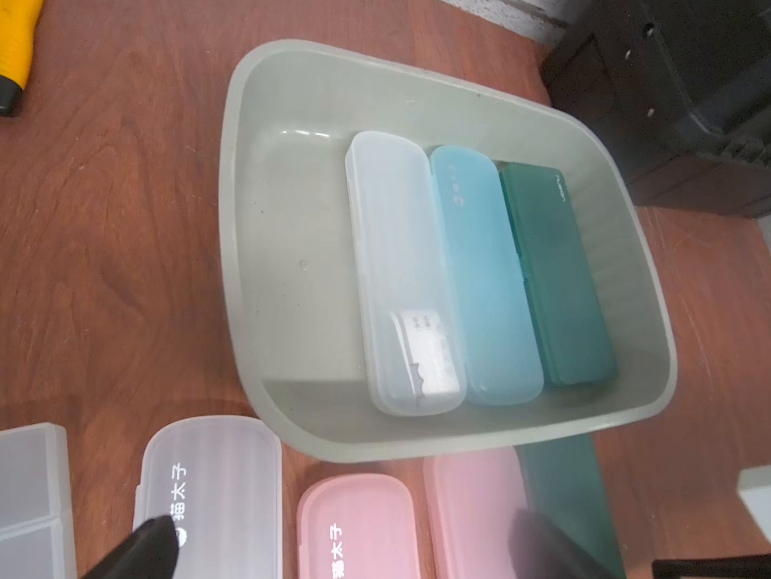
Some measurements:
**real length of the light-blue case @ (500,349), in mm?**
Looks like 214 millimetres.

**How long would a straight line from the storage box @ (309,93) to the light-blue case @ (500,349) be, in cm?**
About 23.4 centimetres.

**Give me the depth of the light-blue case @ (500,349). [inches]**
11.3 inches from the camera.

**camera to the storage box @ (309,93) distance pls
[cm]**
Roughly 26.8 centimetres.

